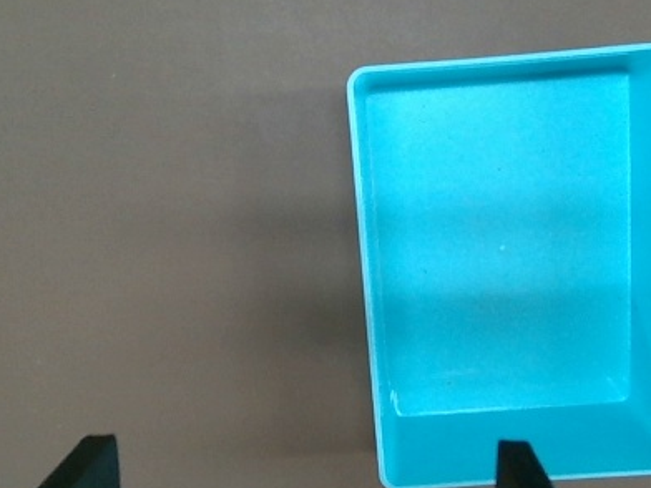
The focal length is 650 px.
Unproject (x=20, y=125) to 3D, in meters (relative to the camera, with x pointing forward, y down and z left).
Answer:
(0.561, -0.103, 0.262)

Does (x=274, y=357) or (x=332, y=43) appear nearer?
(x=332, y=43)

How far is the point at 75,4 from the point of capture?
536mm

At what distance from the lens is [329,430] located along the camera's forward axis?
600 millimetres

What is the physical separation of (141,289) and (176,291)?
0.104ft

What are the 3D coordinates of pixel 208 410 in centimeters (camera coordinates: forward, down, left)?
(60.4, 15.4, 10.7)

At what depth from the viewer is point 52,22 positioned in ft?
1.774

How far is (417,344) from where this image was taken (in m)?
0.576

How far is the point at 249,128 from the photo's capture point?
547mm

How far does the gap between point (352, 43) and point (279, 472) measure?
395 millimetres

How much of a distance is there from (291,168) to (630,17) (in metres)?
0.306

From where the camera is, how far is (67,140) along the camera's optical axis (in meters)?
0.561

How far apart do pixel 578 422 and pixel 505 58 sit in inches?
12.67

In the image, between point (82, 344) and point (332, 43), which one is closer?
point (332, 43)

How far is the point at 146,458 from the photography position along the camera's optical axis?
61.9 centimetres

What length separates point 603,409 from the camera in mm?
563

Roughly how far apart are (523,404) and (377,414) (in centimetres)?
17.3

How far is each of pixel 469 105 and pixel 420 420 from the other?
28.3 centimetres

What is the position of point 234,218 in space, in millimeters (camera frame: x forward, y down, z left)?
(564, -23, 78)

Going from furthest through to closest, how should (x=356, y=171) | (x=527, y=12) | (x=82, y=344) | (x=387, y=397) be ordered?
(x=82, y=344)
(x=387, y=397)
(x=527, y=12)
(x=356, y=171)

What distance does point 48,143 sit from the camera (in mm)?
563

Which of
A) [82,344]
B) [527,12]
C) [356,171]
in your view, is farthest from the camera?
[82,344]

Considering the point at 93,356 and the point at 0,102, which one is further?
the point at 93,356
